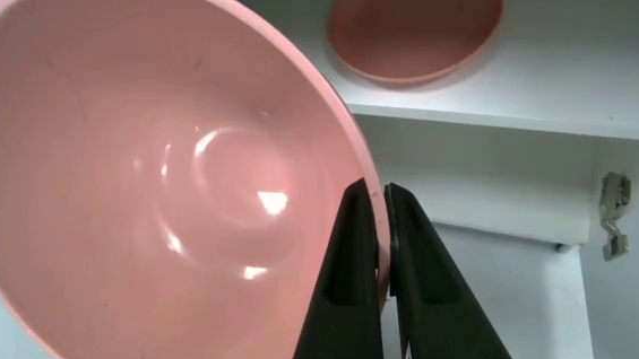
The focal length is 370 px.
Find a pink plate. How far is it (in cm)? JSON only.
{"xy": [404, 40], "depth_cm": 35.8}
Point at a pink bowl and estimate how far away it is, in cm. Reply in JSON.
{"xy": [180, 151], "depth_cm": 16.2}
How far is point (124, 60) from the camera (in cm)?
13.1
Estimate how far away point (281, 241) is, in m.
0.16
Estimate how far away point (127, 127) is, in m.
0.15
